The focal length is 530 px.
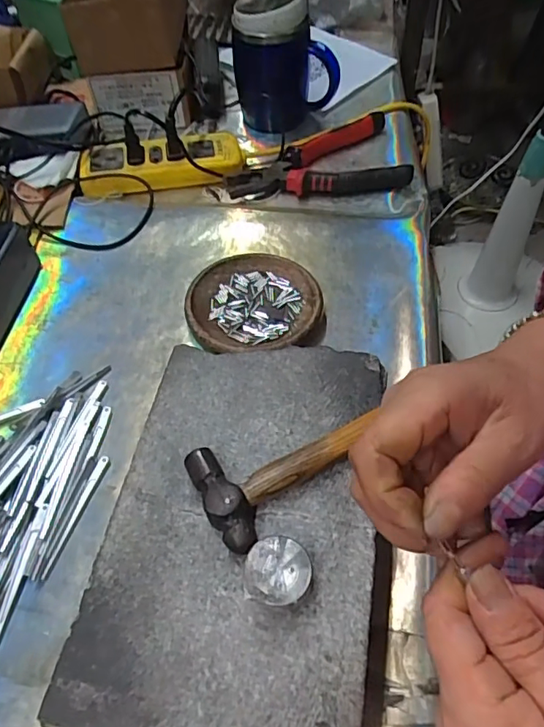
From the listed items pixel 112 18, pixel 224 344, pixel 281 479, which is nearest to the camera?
pixel 281 479

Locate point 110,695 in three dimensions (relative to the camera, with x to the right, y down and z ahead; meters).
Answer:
(-0.079, 0.162, 0.261)

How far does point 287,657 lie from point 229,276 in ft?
1.04

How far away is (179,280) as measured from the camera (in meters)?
0.49

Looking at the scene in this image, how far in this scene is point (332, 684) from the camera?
0.858ft

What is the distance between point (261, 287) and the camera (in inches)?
18.82

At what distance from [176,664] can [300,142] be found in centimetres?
52.2

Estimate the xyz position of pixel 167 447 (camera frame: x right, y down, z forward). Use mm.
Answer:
(-66, 53, 337)

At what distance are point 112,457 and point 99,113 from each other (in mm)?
433

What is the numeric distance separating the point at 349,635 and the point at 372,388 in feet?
0.50

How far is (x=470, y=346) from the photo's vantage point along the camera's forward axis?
102.5 cm

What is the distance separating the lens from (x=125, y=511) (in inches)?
12.35

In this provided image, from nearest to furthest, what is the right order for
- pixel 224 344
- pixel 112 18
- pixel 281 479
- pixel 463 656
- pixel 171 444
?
pixel 463 656 → pixel 281 479 → pixel 171 444 → pixel 224 344 → pixel 112 18

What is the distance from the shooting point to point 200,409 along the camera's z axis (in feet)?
1.15

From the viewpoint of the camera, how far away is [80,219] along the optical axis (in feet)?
1.79

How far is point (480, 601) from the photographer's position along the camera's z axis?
0.681 ft

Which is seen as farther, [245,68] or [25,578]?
[245,68]

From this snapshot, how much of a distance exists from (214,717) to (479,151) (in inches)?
61.62

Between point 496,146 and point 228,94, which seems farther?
point 496,146

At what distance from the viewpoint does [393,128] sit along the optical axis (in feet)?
2.10

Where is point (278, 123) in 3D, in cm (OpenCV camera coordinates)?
(0.7, -28.6, 63.7)

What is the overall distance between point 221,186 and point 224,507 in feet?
1.31

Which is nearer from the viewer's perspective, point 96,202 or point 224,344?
point 224,344
